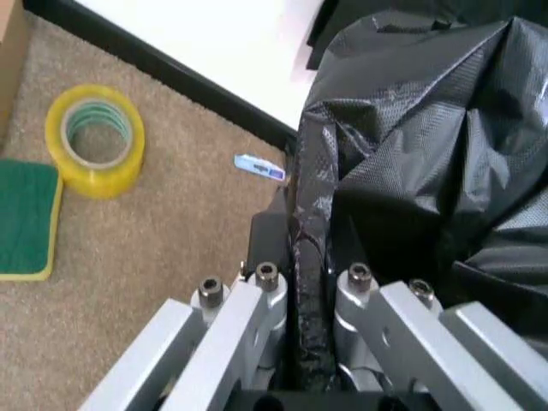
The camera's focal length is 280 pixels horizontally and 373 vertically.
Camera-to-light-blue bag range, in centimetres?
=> Not in view
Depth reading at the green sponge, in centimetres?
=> 33.6
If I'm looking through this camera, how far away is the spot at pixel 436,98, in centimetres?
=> 11.5
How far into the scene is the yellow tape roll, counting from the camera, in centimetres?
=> 42.0
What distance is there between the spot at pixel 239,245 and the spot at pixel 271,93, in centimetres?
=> 20.9
